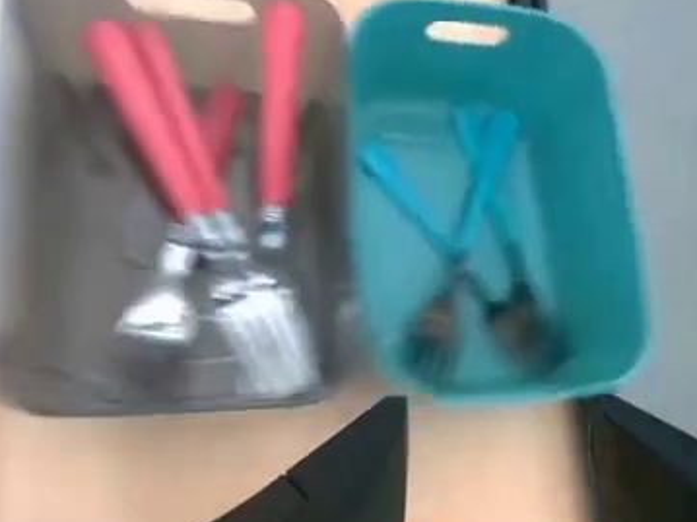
On which side, left or right, of the fingers is the teal bin near (x=525, y=72)?
Right.

Gripper-frame vertical error to the teal bin near (x=525, y=72)?
Roughly 0.056m up.

From where this photo was taken, how far away is the teal bin near (x=525, y=72)?
I'd estimate 0.361m.

